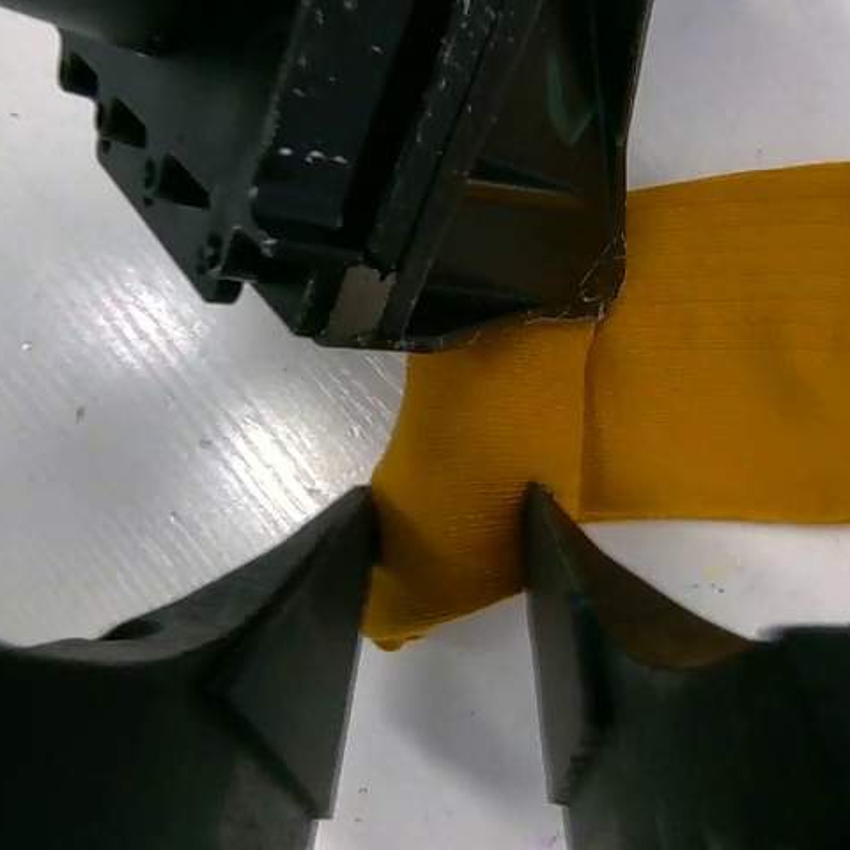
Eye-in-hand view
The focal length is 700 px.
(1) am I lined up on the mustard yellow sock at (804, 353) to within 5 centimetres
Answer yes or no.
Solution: No.
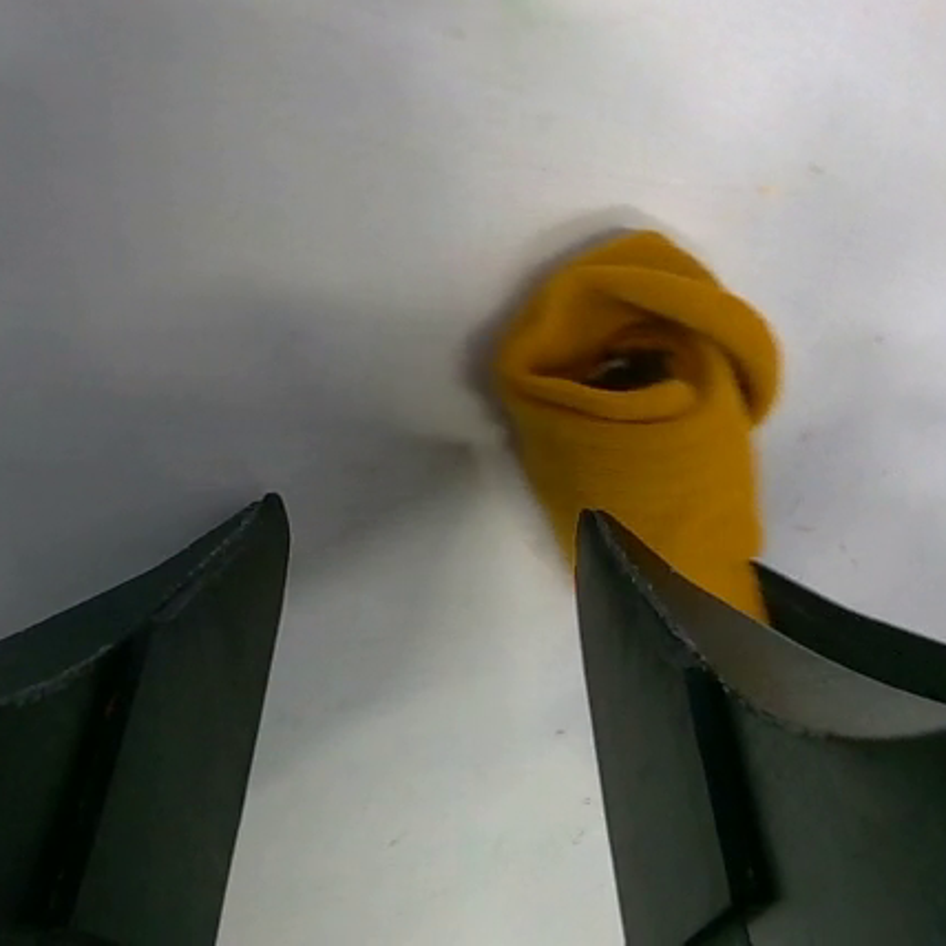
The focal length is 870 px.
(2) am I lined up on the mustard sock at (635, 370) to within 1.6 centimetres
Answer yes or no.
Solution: No.
